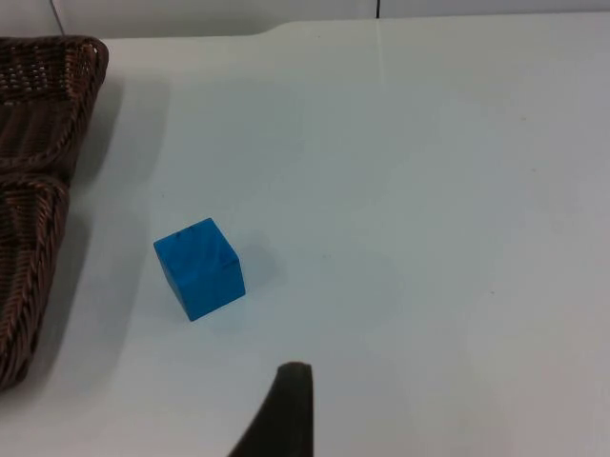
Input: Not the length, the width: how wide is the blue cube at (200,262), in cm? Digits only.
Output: 5.2
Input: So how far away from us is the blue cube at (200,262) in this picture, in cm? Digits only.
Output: 42.7
